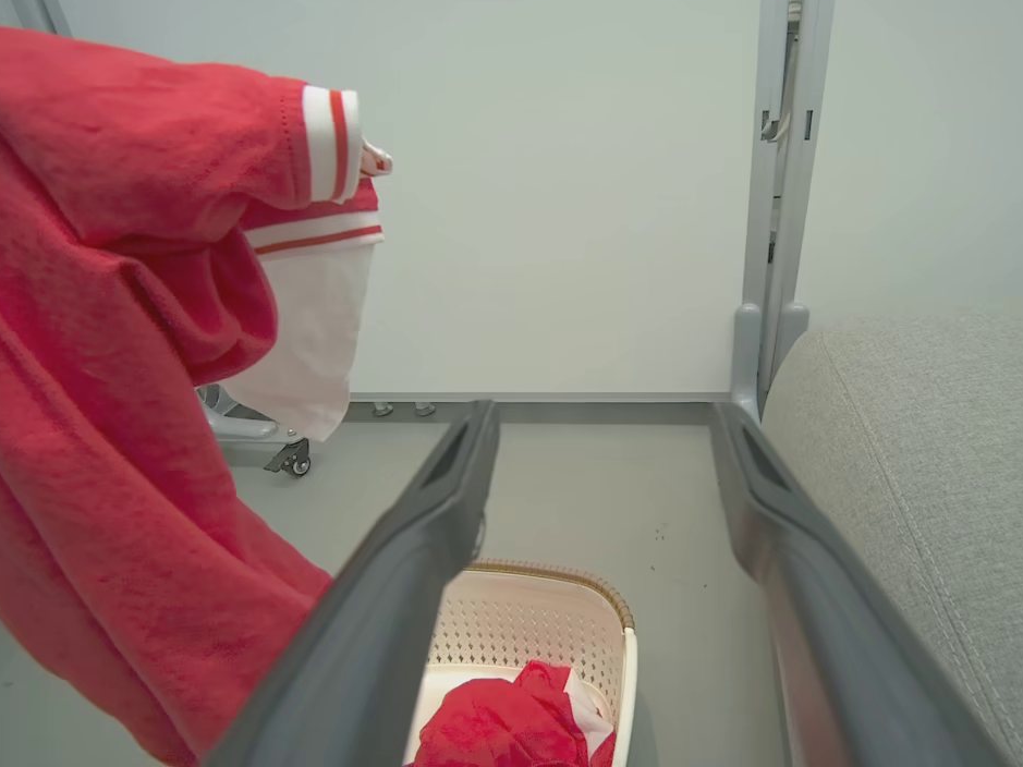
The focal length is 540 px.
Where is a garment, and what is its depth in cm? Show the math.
Location: (524, 721)
Edges: (435, 714), (599, 714)
Size in pixels = 599 - 435 = 164 px
Actual size ≈ 15.9 cm
Depth = focal length · actual size / size in pixels = 540 · 15.9 / 164 = 52.4 cm
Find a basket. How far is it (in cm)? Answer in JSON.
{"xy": [524, 612], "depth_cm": 53.6}
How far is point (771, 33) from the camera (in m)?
0.639
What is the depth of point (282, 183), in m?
0.162
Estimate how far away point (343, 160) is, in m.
0.169
